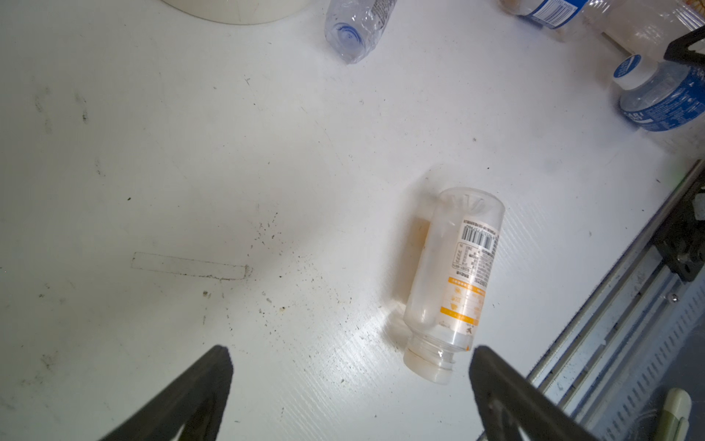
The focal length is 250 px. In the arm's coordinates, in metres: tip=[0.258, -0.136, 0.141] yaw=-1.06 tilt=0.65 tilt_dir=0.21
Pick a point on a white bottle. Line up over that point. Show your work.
White bottle: pixel (446, 297)
Where the gripper would land: (320, 302)
Gap right in the image ≈ 0.091 m
Gap up in the image ≈ 0.009 m
Image right, in the arm's axes = (cos(yaw), sin(yaw)) = (cos(-1.06), sin(-1.06)) = (0.489, -0.872)
Image up, in the arm's axes = (-sin(yaw), cos(yaw)) = (0.872, 0.489)
Move = gap right · image right + gap up · image up = 0.091 · (0.489, -0.872) + 0.009 · (0.872, 0.489) = (0.052, -0.075) m
Goal = tip + move = (0.258, -0.136) + (0.052, -0.075) = (0.310, -0.211) m
Length of the move = √(0.052² + (-0.075)²) = 0.091 m
Lined up before the move (within 0.02 m)? 0.091 ≥ 0.02, so no
